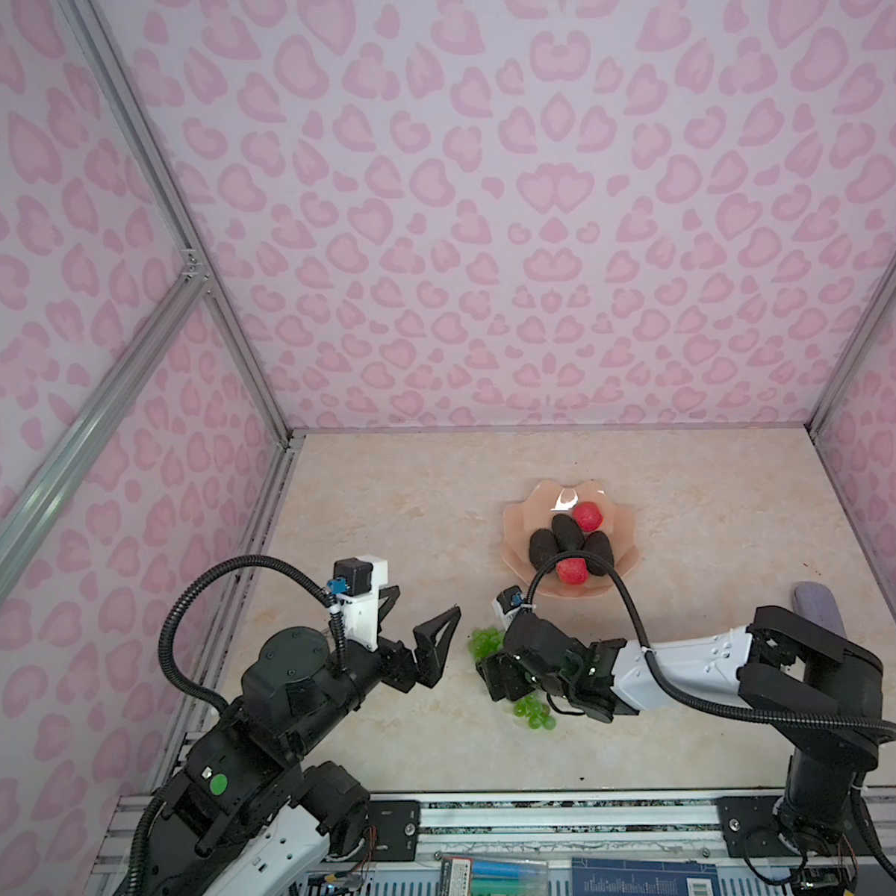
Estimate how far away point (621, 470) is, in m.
1.153
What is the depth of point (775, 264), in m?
0.981
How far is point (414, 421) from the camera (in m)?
1.257
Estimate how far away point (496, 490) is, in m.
1.128
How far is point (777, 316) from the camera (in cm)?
106.1
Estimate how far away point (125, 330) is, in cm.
80.4
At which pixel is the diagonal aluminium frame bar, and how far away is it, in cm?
(188, 277), 92.1 cm
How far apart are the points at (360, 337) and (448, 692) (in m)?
0.676
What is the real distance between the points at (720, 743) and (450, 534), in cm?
56.7
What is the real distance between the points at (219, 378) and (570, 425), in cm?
71.5
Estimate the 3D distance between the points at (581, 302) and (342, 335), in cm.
46.5
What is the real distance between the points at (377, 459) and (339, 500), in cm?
12.8
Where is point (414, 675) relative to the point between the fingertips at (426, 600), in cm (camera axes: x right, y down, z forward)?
-0.1, 6.3, -7.4
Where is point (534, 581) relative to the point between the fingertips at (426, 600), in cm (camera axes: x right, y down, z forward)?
13.1, -0.1, 12.0
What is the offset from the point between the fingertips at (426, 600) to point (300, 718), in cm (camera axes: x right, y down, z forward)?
-8.1, 6.5, -17.6
